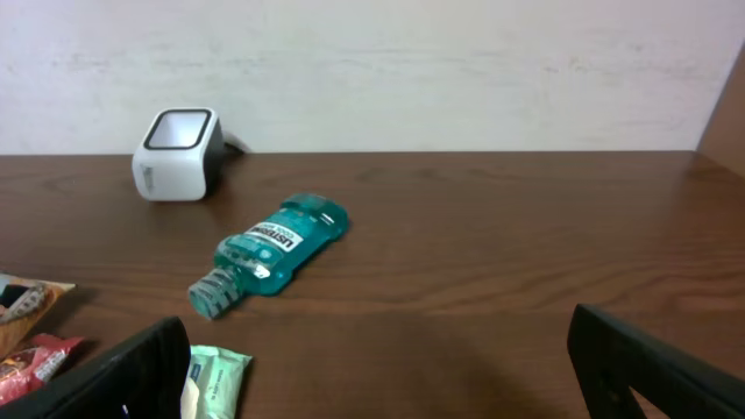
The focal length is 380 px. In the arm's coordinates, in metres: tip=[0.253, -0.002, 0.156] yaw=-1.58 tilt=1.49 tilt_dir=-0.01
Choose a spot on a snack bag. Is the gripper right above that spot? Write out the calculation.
Snack bag: at (29, 296)
Going straight down, the gripper lands: below the image
Offset right in the image ≈ -0.261 m
Offset up in the image ≈ 0.149 m
Image right, in the arm's axes = (cos(yaw), sin(yaw)) = (cos(-1.58), sin(-1.58)) = (-0.009, -1.000)
Image up, in the arm's axes = (-sin(yaw), cos(yaw)) = (1.000, -0.009)
Move = offset right · image right + offset up · image up = -0.261 · (-0.009, -1.000) + 0.149 · (1.000, -0.009) = (0.151, 0.260) m
New position = tip + move = (0.253, -0.002) + (0.151, 0.260) = (0.404, 0.258) m
Length of the move = √(0.151² + 0.260²) = 0.301 m
Lined up (within 0.02 m)? 0.301 ≥ 0.02, so no
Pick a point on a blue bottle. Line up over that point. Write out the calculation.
Blue bottle: at (260, 255)
Going straight down, the gripper lands: below the image
Offset right in the image ≈ -0.099 m
Offset up in the image ≈ 0.205 m
Image right, in the arm's axes = (cos(yaw), sin(yaw)) = (cos(-1.58), sin(-1.58)) = (-0.009, -1.000)
Image up, in the arm's axes = (-sin(yaw), cos(yaw)) = (1.000, -0.009)
Move = offset right · image right + offset up · image up = -0.099 · (-0.009, -1.000) + 0.205 · (1.000, -0.009) = (0.206, 0.097) m
New position = tip + move = (0.253, -0.002) + (0.206, 0.097) = (0.459, 0.095) m
Length of the move = √(0.206² + 0.097²) = 0.228 m
Lined up already (within 0.02 m)? 0.228 ≥ 0.02, so no
